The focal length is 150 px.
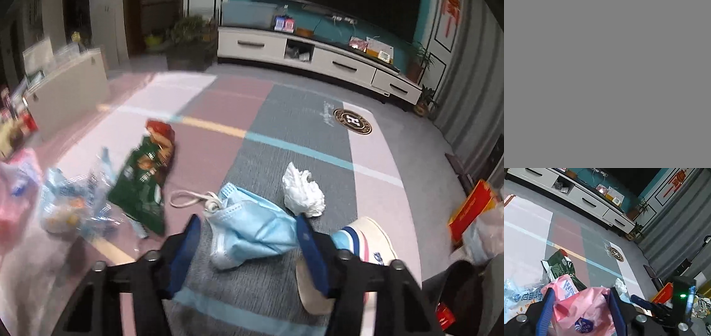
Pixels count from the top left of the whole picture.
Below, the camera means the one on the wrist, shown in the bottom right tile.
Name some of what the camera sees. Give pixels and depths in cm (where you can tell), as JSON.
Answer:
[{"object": "green snack bag", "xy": [563, 266], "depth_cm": 26.7}, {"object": "crumpled pink plastic bag", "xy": [584, 320], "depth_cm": 10.4}, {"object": "TV stand", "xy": [574, 195], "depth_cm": 172.5}, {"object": "clear blue-printed wrapper", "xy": [515, 299]}]

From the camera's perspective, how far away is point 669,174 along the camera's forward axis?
2.208m

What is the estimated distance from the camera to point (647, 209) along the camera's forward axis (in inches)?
101.98

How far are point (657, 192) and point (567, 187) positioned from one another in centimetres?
162.3

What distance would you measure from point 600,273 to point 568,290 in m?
0.285

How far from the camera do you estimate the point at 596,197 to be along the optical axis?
72.48 inches

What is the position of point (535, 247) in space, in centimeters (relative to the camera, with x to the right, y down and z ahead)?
(-15.9, -1.0, 29.5)

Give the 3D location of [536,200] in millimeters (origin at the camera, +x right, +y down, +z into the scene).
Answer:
(-760, -587, 1392)

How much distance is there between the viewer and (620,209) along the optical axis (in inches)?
86.00

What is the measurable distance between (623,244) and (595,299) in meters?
2.236

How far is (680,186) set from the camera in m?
2.426

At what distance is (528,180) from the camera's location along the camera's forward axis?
136.5 centimetres

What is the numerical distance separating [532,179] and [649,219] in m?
2.188

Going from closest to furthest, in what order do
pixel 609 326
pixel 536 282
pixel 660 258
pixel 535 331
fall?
1. pixel 535 331
2. pixel 609 326
3. pixel 536 282
4. pixel 660 258

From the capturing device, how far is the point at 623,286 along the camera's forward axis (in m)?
0.361

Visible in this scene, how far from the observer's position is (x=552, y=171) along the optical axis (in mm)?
1420

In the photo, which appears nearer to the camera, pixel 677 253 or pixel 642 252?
pixel 677 253

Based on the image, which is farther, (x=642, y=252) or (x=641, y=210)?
(x=642, y=252)
